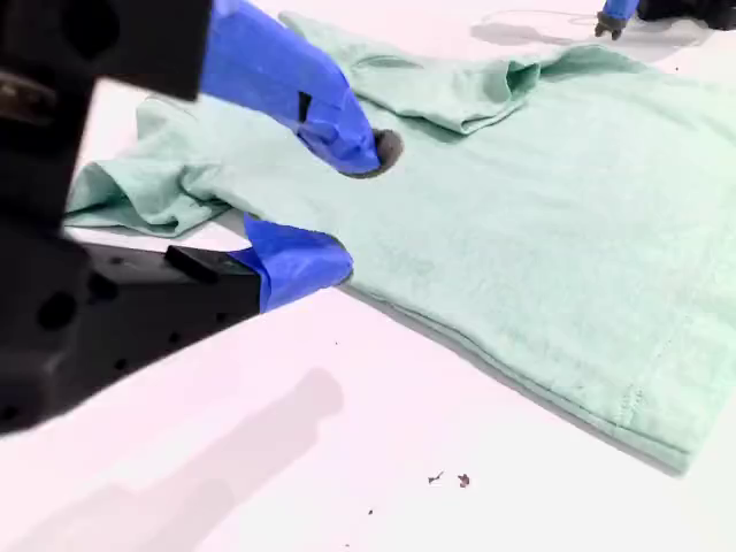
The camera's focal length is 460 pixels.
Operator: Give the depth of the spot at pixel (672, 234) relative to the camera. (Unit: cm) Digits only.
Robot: 29.4
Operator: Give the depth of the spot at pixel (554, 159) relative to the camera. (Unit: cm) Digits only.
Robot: 35.3
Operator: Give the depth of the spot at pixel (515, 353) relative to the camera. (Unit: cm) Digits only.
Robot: 24.8
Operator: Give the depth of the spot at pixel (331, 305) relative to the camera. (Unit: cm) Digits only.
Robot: 28.1
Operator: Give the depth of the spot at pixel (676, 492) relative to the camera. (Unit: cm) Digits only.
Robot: 19.6
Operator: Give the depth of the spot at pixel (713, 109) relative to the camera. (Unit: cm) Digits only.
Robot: 37.7
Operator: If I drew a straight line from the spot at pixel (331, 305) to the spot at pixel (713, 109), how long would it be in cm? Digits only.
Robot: 36.3
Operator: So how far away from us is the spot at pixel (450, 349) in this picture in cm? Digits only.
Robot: 25.5
